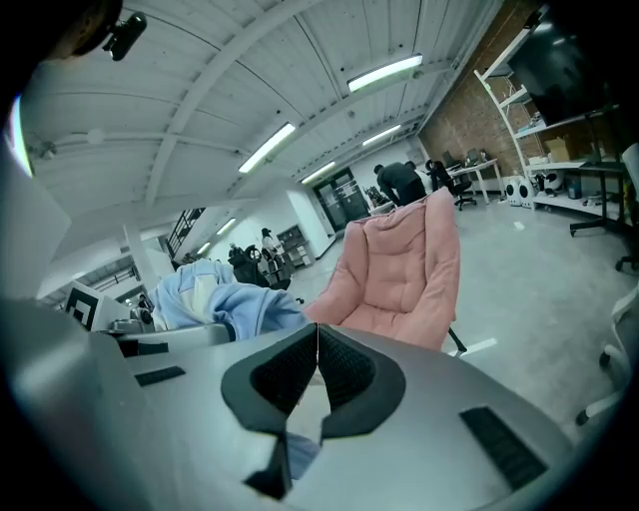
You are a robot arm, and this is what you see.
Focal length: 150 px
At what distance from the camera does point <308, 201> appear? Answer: around 4.83 m
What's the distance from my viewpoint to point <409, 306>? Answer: around 0.59 m
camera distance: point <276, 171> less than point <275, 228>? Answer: yes
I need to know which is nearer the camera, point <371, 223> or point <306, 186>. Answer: point <371, 223>
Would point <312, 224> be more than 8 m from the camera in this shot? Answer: no
